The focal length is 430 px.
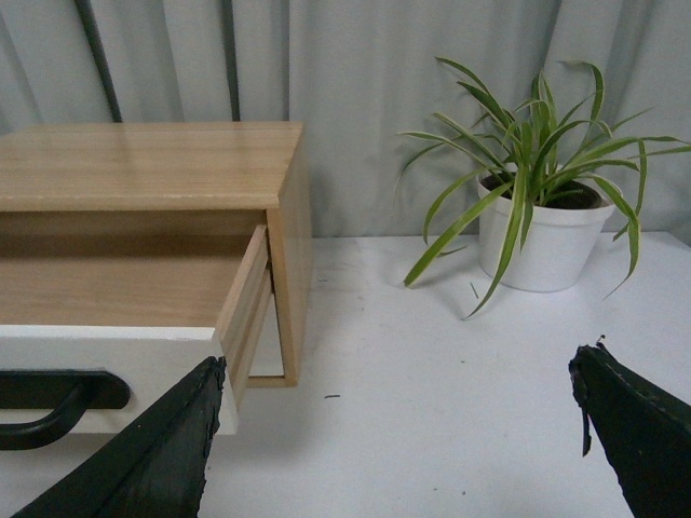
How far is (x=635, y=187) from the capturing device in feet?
2.123

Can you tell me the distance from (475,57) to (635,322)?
0.395m

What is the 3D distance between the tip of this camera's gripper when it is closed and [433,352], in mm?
404

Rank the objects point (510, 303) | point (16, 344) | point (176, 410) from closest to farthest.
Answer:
point (176, 410) → point (16, 344) → point (510, 303)

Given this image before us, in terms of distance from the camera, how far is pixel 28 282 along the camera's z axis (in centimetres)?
37.8

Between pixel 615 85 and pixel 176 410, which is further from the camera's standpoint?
pixel 615 85

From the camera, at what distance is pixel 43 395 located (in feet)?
0.779

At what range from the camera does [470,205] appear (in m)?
0.661

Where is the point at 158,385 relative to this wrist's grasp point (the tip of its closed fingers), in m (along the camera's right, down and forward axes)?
(-0.111, 0.045, 0.135)

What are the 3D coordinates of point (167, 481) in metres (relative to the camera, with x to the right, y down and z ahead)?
(-0.032, 0.039, 0.076)

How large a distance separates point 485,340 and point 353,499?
245 mm

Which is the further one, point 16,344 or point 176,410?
point 16,344

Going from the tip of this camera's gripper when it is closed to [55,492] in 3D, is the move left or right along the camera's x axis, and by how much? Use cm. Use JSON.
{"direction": "left", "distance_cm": 5.1}

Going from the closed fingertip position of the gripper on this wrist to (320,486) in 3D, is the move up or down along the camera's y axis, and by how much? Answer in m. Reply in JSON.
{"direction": "down", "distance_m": 0.160}

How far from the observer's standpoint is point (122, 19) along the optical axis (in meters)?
0.528

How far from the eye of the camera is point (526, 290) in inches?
23.01

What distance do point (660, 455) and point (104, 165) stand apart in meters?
0.447

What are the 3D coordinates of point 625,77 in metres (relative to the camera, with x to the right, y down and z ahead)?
(0.376, -0.251, 0.571)

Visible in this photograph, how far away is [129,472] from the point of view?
0.066m

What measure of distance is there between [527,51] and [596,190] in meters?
0.210

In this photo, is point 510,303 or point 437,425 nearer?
point 437,425

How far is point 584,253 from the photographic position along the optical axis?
1.803ft

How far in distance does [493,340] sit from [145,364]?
393 millimetres

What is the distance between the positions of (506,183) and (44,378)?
1.667 feet

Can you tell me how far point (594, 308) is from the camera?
1.808 feet

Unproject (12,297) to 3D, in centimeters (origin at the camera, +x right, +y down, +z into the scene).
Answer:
(-28.2, 2.8, 36.0)

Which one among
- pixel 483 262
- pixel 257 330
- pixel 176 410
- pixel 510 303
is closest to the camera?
pixel 176 410
